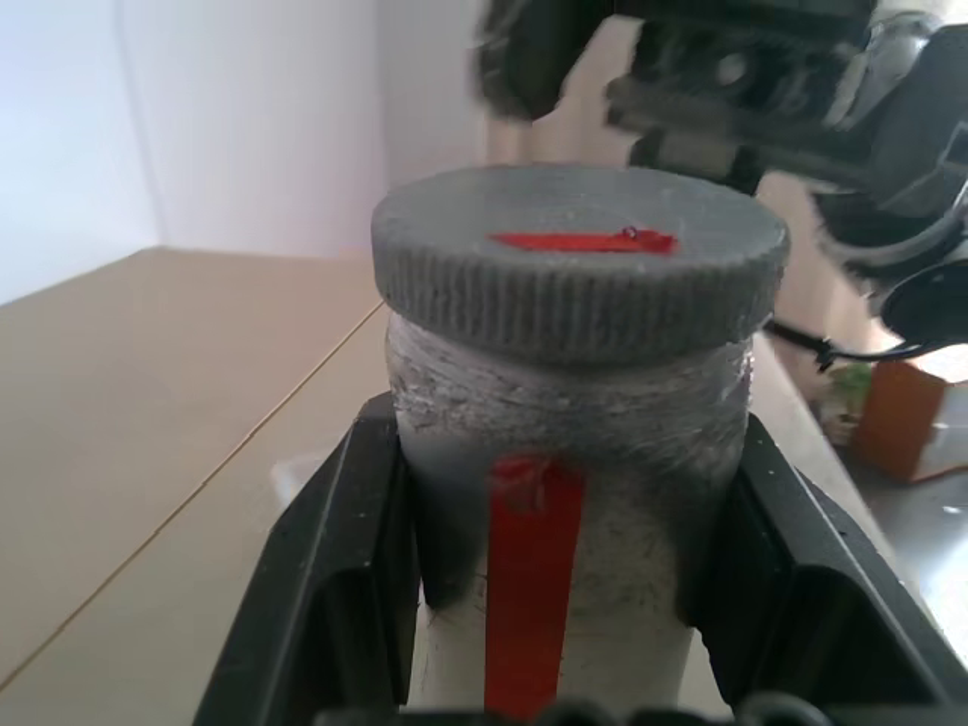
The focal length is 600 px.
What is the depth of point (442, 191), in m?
0.073
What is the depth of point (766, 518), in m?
0.064
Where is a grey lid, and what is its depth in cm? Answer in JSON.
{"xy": [486, 294], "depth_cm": 5.4}
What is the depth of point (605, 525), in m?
0.062
